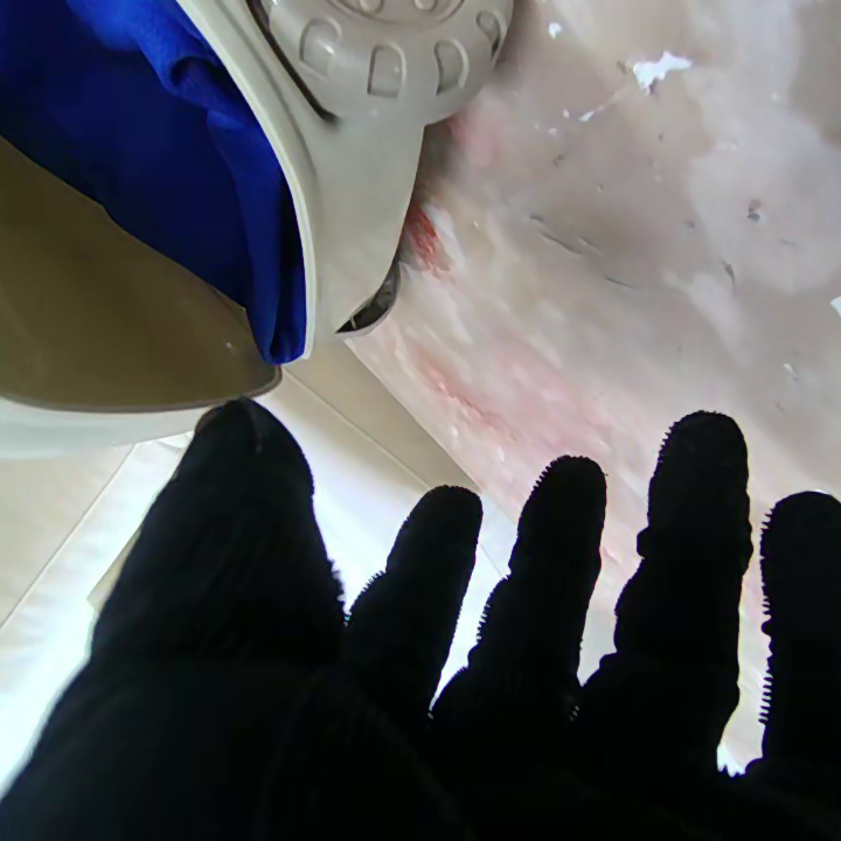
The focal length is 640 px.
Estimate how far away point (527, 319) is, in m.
0.247
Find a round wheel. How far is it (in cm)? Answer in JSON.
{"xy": [389, 56], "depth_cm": 13.2}
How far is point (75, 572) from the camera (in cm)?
46.5
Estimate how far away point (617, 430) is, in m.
0.254
